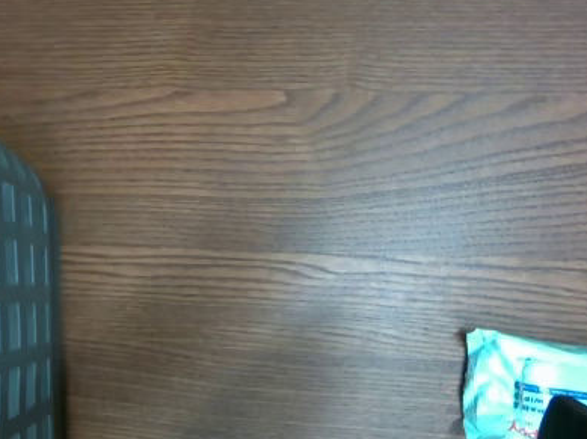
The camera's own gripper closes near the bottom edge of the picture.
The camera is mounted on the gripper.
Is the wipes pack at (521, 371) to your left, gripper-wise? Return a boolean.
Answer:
False
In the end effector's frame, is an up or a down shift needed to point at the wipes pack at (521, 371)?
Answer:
down
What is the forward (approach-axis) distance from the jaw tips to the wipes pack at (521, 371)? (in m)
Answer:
0.178
